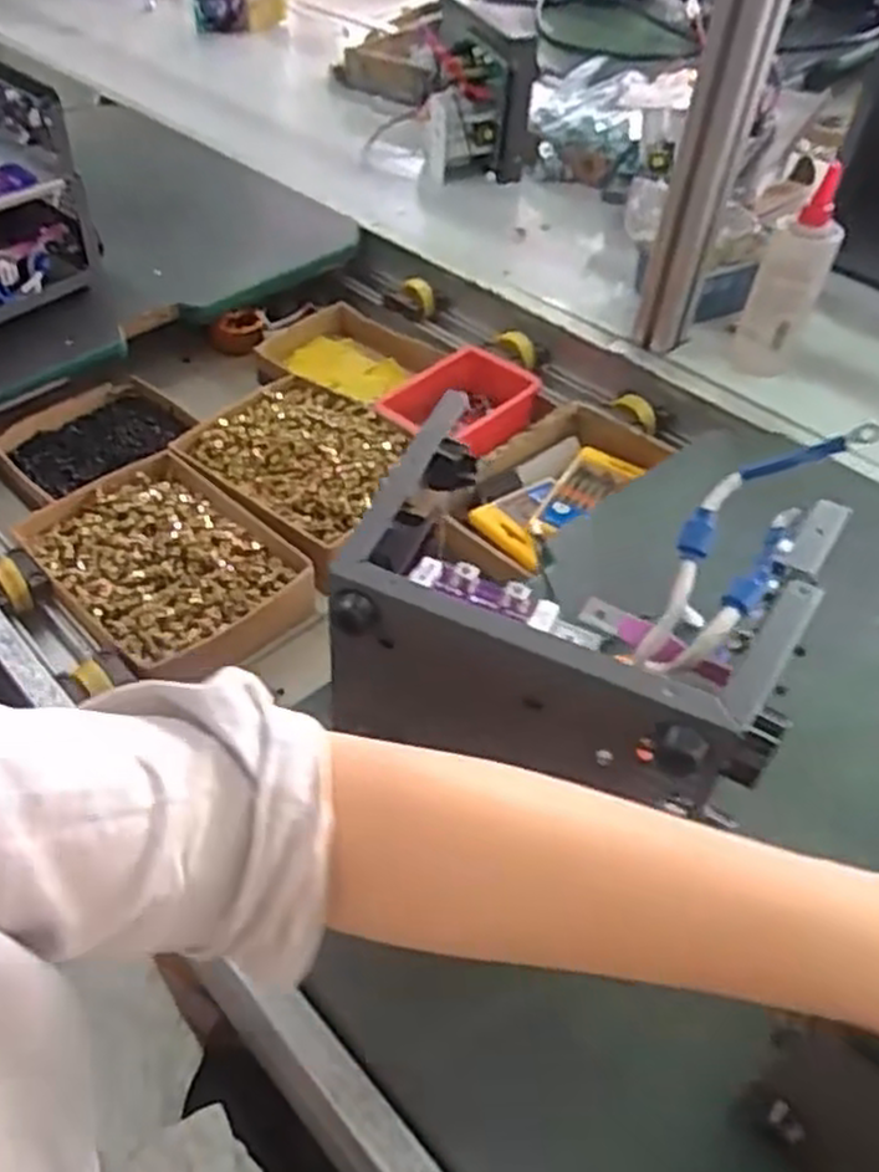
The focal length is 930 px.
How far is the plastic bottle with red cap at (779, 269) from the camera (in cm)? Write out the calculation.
Edges: (839, 162), (749, 374)
Actual size ≈ 19.9 cm
Apparent size = √((839 − 749)² + (374 − 162)²) = 230 px
Depth = focal length × actual size ÷ apparent size = 930 × 19.9 ÷ 230 = 80.5 cm
